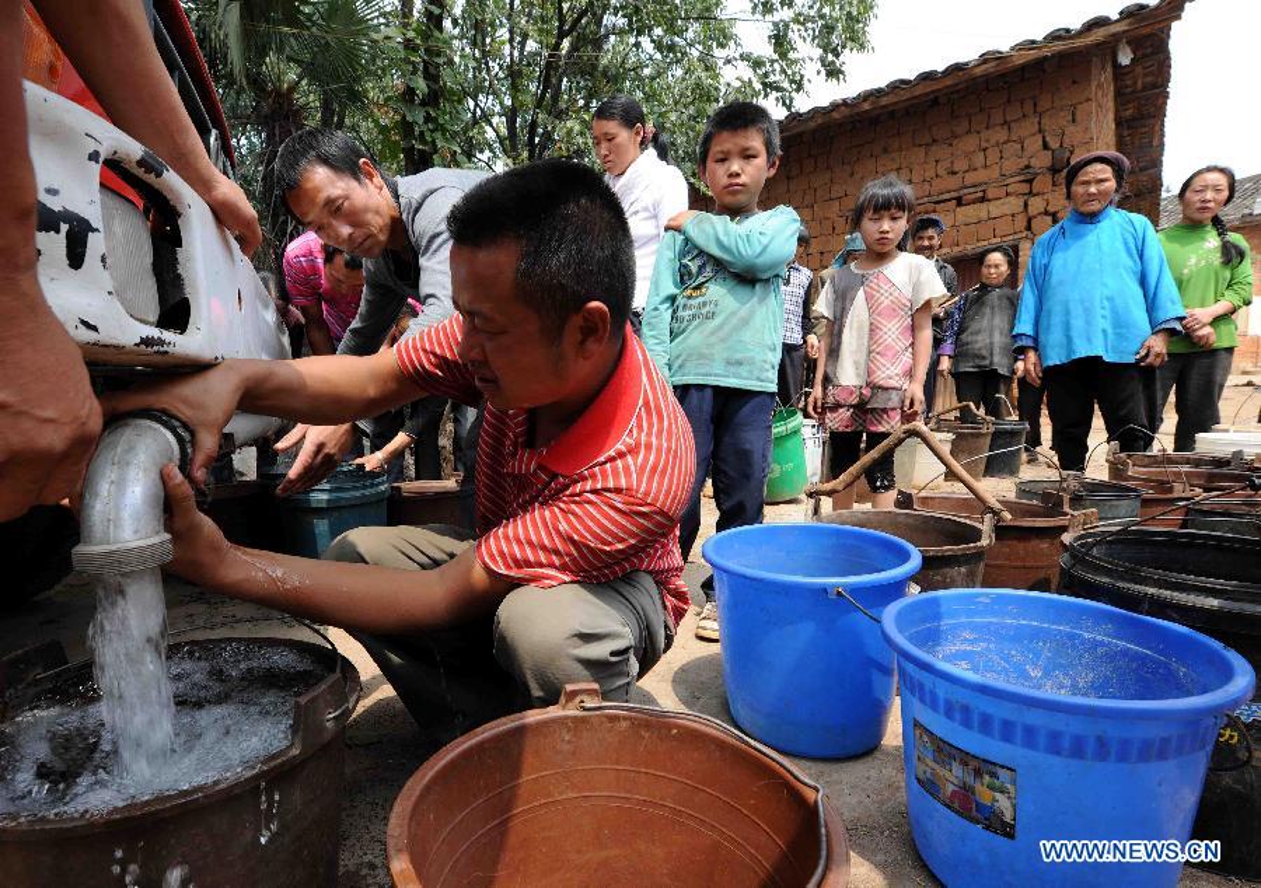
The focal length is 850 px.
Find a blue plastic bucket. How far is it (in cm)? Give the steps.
Pixel: (809, 633)
Opposite edges: (797, 524), (820, 757)
Size in the image = √((820 − 797)² + (757 − 524)²) = 234 px
True size ≈ 38.6 cm
Distance from the camera = focal length × true size ÷ size in the image = 850 × 38.6 ÷ 234 = 140.2 cm
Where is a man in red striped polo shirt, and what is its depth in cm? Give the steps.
Pixel: (535, 468)
Opposite edges: (405, 703), (598, 178)
Size in the image = √((598 − 405)² + (703 − 178)²) = 559 px
True size ≈ 72.7 cm
Distance from the camera = focal length × true size ÷ size in the image = 850 × 72.7 ÷ 559 = 110.5 cm
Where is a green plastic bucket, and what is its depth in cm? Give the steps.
Pixel: (786, 457)
Opposite edges: (783, 502), (789, 408)
Size in the image = √((789 − 783)² + (502 − 408)²) = 94 px
True size ≈ 37.1 cm
Distance from the camera = focal length × true size ÷ size in the image = 850 × 37.1 ÷ 94 = 335.5 cm
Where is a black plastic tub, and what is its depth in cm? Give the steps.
Pixel: (1085, 496)
Opposite edges: (1016, 486), (1142, 503)
Size in the image = √((1142 − 1016)² + (503 − 486)²) = 127 px
True size ≈ 32.2 cm
Distance from the camera = focal length × true size ÷ size in the image = 850 × 32.2 ÷ 127 = 215.5 cm
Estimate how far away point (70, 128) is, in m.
0.823
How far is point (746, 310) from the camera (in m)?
1.972
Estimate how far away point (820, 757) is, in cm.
142.8
